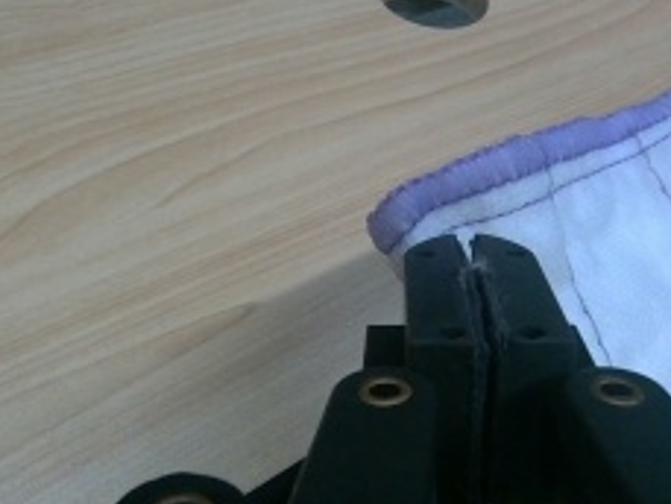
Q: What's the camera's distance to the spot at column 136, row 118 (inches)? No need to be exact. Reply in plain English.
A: From where the picture was taken, the spot at column 136, row 118 is about 9 in away.
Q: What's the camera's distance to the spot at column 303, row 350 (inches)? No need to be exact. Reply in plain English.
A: From where the picture was taken, the spot at column 303, row 350 is about 7 in away.
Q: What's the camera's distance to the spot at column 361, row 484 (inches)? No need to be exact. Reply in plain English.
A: From where the picture was taken, the spot at column 361, row 484 is about 2 in away.
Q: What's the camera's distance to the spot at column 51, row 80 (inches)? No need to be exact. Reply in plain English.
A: From where the picture was taken, the spot at column 51, row 80 is about 9 in away.
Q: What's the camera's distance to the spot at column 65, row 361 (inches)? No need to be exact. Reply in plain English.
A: From where the picture was taken, the spot at column 65, row 361 is about 7 in away.
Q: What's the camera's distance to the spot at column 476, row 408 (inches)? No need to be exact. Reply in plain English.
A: From where the picture was taken, the spot at column 476, row 408 is about 3 in away.
